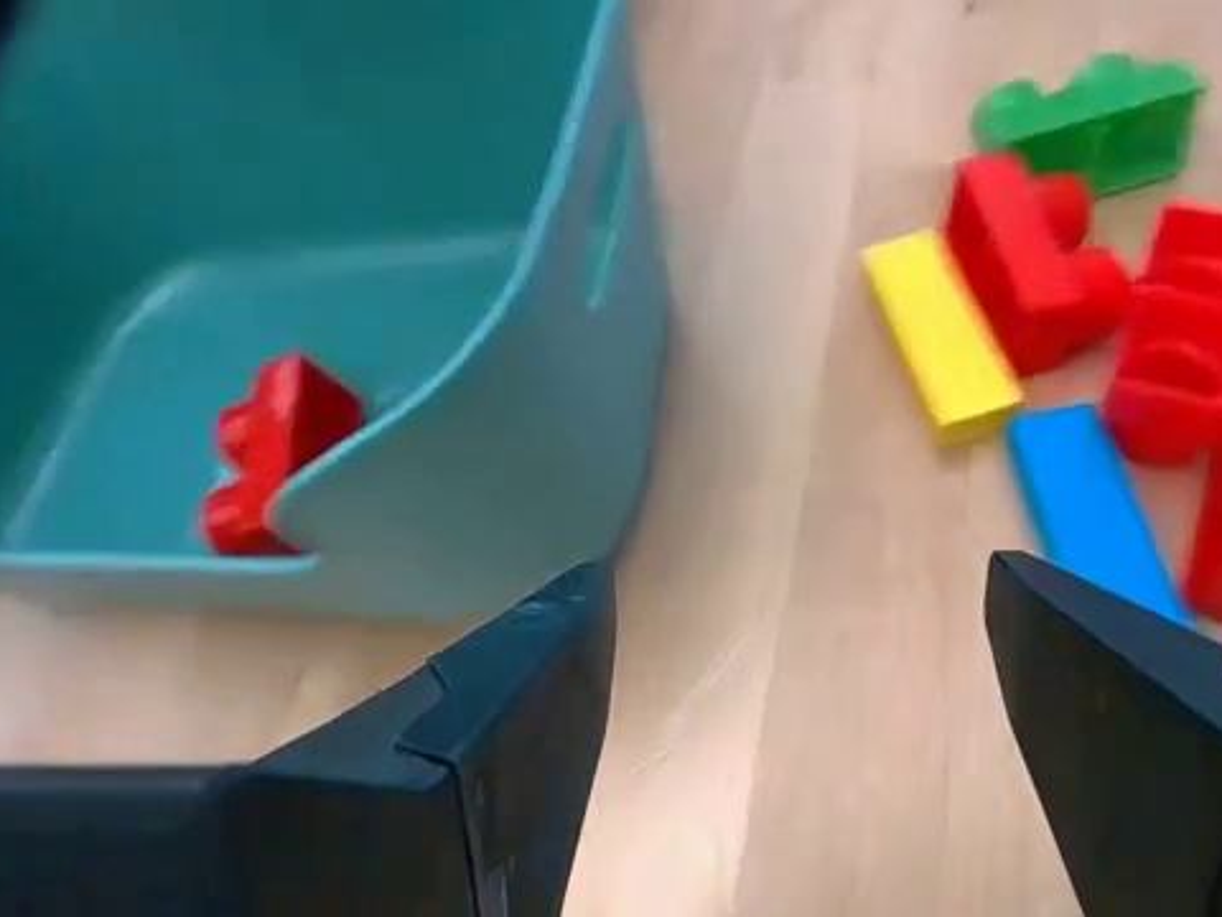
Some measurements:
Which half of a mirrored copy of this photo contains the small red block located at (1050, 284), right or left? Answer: left
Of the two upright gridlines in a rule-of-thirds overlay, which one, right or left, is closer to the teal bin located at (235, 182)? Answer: left
